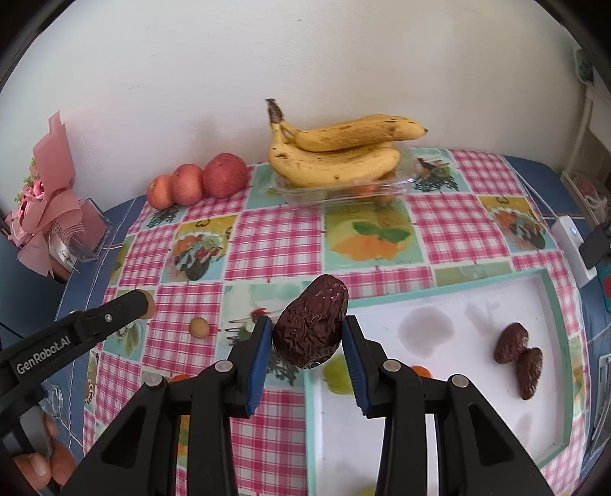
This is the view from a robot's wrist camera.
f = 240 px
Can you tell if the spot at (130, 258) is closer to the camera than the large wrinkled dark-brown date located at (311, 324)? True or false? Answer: false
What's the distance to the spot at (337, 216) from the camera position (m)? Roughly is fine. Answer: around 0.30 m
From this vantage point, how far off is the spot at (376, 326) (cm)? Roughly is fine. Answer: around 22 cm
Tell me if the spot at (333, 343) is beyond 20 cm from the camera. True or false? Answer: false
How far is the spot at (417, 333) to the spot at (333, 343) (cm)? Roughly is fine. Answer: around 13 cm
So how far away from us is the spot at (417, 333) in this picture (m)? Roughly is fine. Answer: around 0.20 m
